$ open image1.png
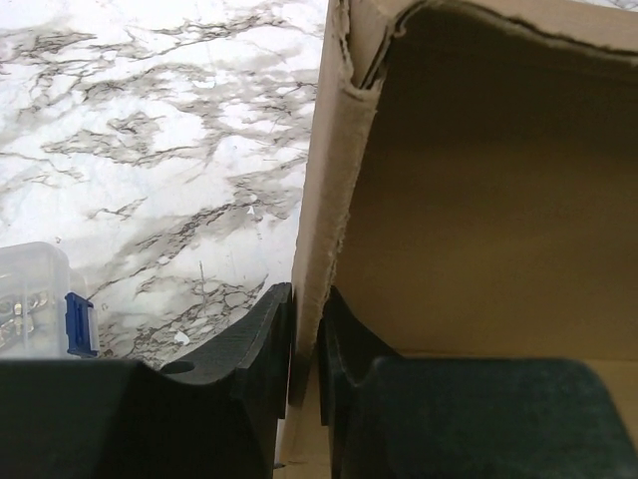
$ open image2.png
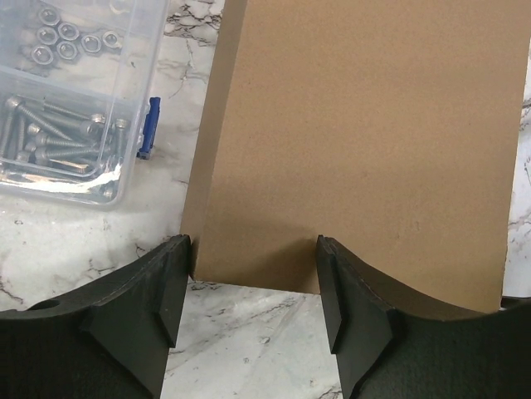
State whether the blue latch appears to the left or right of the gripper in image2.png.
left
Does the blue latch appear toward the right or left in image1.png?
left
